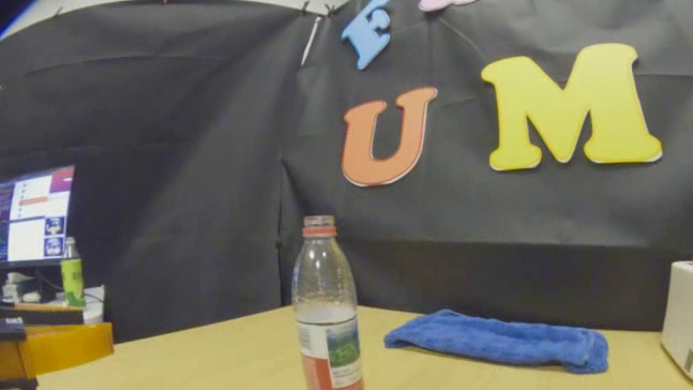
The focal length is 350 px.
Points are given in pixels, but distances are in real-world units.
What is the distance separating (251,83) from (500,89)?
0.975 m

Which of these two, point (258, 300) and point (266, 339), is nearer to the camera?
point (266, 339)

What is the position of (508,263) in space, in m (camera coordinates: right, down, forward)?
(0.320, 0.146, 0.612)

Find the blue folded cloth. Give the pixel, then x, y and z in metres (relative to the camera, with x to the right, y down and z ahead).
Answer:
(498, 341), at (0.227, 0.247, 0.434)

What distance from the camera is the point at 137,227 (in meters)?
0.979

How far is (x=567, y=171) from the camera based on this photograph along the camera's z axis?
22.25 inches

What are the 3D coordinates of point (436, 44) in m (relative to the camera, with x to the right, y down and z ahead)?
(0.228, -0.523, 0.910)

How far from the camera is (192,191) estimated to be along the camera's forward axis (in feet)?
3.625

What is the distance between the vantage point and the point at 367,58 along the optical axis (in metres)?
1.139

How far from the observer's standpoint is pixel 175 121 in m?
1.125

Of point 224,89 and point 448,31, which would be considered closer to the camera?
point 448,31

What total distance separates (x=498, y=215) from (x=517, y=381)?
1.344 feet

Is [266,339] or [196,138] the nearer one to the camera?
[266,339]

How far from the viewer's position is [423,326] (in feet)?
1.788

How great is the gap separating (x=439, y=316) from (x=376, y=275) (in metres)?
0.289

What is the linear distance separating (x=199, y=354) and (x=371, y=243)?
1.738 ft

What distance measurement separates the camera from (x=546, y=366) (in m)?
0.351

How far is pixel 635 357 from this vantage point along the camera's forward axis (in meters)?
0.312
